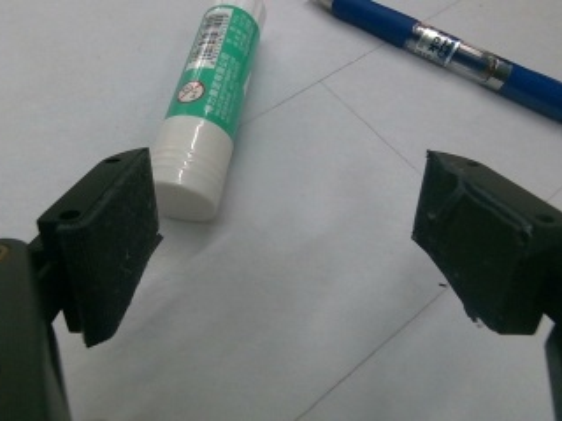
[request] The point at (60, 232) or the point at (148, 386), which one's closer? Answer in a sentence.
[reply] Comparing the point at (148, 386) with the point at (60, 232), the nearer to the camera is the point at (60, 232).
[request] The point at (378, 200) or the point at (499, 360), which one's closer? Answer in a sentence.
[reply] Comparing the point at (499, 360) with the point at (378, 200), the nearer to the camera is the point at (499, 360).
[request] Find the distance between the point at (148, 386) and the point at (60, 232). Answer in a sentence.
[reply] Between the point at (148, 386) and the point at (60, 232), the distance is 6.2 cm.
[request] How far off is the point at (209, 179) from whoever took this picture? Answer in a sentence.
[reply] From the viewpoint of this photo, the point at (209, 179) is 11.7 cm away.
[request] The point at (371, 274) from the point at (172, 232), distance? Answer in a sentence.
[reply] Measured in 3D, the distance from the point at (371, 274) to the point at (172, 232) is 6.8 cm.
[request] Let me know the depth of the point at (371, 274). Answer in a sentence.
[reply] The point at (371, 274) appears at a camera distance of 12.5 cm.
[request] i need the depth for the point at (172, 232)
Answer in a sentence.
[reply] The estimated depth of the point at (172, 232) from the camera is 12.9 cm.
